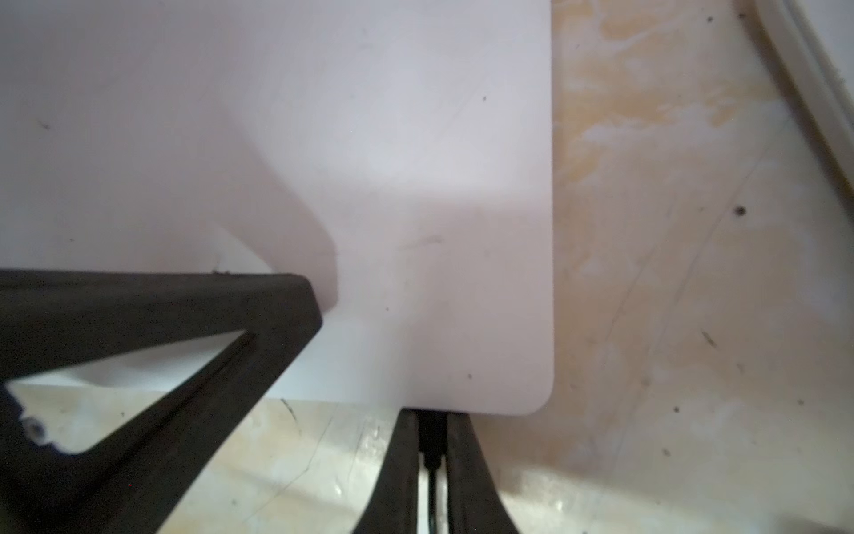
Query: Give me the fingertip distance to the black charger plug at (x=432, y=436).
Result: 0.007 m
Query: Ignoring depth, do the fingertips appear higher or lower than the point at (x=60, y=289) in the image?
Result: lower
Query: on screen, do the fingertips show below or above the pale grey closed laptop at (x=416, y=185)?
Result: below
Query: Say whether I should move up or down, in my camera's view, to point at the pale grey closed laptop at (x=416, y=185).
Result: up
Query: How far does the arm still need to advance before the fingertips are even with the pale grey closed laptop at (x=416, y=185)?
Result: 0.020 m
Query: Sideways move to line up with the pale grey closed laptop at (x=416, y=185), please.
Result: left by 0.004 m
